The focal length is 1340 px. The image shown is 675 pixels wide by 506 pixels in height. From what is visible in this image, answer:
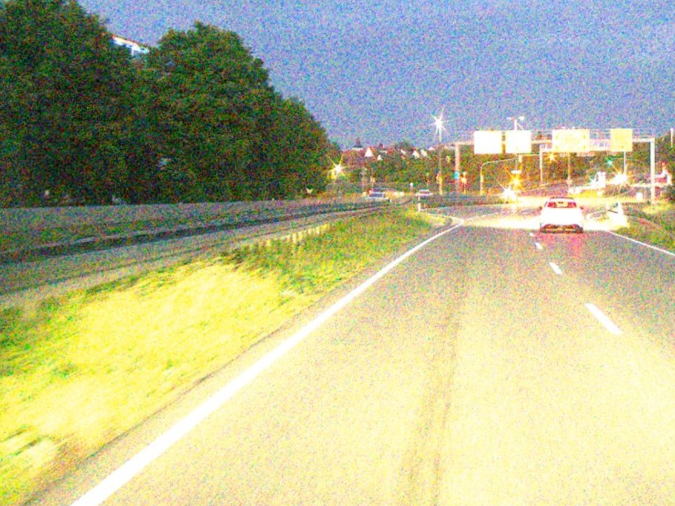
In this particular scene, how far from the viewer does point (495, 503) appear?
22.1ft

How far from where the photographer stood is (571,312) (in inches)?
690

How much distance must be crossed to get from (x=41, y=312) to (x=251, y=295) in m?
4.45

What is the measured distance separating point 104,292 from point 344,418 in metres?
4.93

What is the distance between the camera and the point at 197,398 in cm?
1031

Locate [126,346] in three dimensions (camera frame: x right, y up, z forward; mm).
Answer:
(-1756, -746, 11606)

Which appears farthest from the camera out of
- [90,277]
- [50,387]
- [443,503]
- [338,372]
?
[90,277]

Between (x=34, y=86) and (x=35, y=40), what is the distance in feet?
12.6

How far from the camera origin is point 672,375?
1152 centimetres

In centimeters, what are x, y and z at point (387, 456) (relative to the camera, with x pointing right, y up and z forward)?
(30, -116, 803)

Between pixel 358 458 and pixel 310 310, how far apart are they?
33.7 ft

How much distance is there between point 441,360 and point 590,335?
112 inches

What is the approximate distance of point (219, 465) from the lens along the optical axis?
7.79 metres

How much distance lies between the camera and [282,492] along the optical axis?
7.06 meters

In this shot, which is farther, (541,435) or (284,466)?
(541,435)

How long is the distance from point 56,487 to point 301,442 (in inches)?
67.7

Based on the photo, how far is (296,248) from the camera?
100 ft

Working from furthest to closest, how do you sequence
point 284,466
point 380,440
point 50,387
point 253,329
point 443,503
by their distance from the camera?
point 253,329 → point 50,387 → point 380,440 → point 284,466 → point 443,503

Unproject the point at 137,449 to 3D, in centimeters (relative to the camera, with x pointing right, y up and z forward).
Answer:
(-121, -114, 841)

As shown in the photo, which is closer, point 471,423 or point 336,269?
point 471,423

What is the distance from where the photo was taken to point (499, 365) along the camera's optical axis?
12.2m

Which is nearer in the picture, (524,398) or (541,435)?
(541,435)

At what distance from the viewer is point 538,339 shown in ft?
47.6
